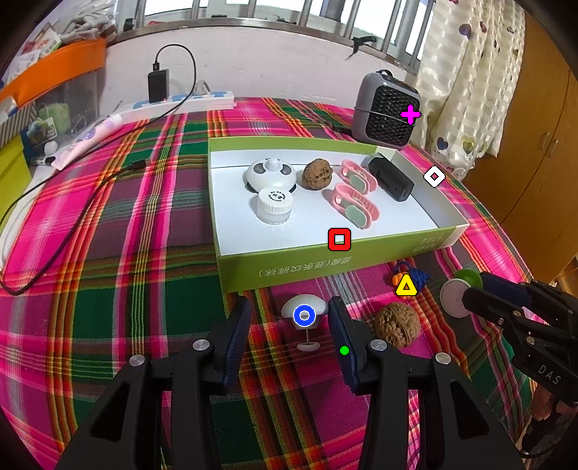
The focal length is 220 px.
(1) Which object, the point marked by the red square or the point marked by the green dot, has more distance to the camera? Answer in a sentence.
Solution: I'd go with the point marked by the red square.
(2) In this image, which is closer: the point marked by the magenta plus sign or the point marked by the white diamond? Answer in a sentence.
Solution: I'd say the point marked by the magenta plus sign.
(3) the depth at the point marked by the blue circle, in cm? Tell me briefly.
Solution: Around 11 centimetres.
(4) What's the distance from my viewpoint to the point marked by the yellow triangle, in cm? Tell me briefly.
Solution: 14 centimetres from the camera.
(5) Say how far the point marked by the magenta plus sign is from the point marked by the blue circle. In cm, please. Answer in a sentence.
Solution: The distance is about 37 centimetres.
